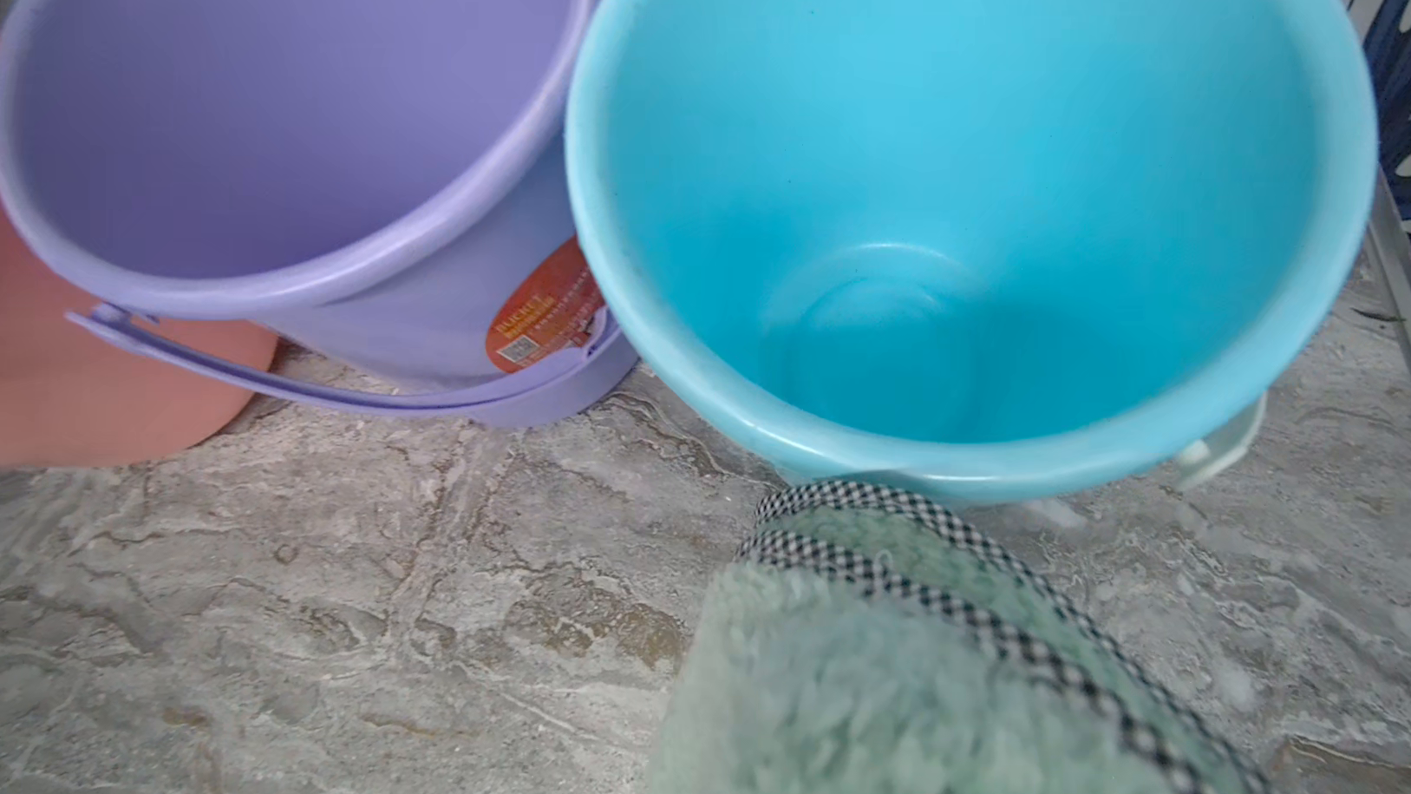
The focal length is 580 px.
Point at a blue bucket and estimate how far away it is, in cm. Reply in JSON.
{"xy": [970, 207], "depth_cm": 29.2}
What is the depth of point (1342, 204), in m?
0.14
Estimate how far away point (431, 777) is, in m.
0.30
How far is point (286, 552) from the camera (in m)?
0.34
